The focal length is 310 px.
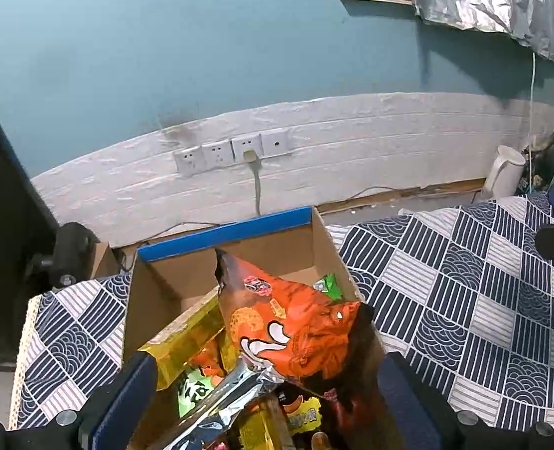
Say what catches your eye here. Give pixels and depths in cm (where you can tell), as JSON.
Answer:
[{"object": "silver pack", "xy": [212, 412], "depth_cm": 20.9}, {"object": "blue-rimmed cardboard box", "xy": [268, 225], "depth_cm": 37.0}, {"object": "big orange bag", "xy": [293, 326], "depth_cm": 23.5}, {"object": "plugged cable", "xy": [249, 154]}]

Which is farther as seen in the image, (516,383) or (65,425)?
(516,383)

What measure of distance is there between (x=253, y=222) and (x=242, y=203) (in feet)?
2.175

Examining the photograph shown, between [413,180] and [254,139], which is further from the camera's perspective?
[413,180]

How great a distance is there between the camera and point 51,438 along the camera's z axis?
0.166 ft

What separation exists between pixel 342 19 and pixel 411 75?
27.4 centimetres

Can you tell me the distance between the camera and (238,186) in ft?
3.183

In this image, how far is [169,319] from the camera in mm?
386

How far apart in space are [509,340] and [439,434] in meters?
0.396

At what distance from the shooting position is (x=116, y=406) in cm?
7.1

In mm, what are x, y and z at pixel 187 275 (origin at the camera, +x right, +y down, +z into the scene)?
(-122, 66, 397)

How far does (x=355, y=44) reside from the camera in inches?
28.32

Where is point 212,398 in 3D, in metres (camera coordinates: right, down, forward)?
(-0.053, 0.141, 0.218)

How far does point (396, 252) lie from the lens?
1.424 feet

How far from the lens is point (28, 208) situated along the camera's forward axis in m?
0.752

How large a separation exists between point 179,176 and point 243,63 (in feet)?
1.283

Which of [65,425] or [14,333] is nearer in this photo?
[65,425]

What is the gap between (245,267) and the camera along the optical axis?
0.876ft
